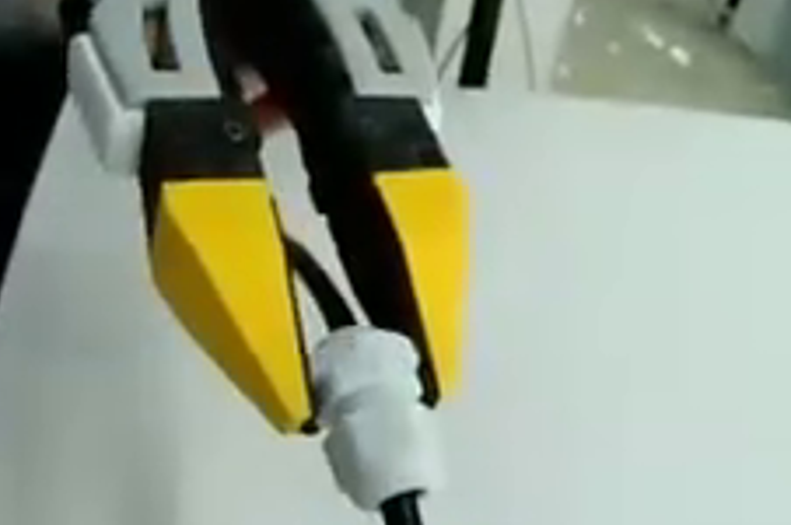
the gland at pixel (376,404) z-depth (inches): 5
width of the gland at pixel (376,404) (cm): 2
